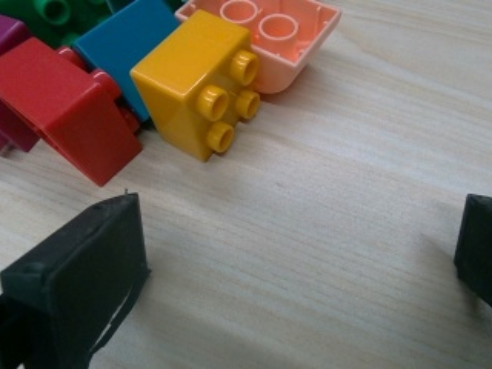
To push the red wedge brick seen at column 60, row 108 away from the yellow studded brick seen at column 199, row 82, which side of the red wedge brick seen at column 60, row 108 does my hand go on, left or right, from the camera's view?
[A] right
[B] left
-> [A] right
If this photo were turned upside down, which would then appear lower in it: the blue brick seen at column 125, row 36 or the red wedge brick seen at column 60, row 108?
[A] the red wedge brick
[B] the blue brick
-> [B] the blue brick
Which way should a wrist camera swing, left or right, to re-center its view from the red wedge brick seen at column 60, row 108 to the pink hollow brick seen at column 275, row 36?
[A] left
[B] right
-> [B] right
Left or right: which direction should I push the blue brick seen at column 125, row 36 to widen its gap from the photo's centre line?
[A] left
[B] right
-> [A] left
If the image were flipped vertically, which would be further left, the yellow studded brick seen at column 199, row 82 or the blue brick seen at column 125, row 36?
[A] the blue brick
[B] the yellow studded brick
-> [A] the blue brick
